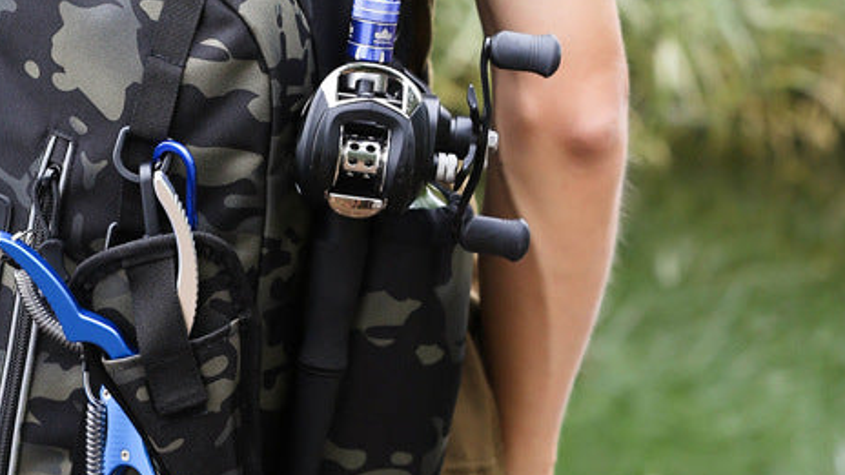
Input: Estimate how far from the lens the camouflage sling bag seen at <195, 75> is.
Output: 136.6 centimeters.
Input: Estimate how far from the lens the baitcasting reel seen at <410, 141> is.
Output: 137.2 centimeters.
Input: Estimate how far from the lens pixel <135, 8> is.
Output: 137.4 centimeters.
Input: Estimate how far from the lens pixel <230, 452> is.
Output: 139.0 centimeters.
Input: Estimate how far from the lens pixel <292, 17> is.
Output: 137.5 centimeters.
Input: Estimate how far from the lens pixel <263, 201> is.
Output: 137.8 centimeters.
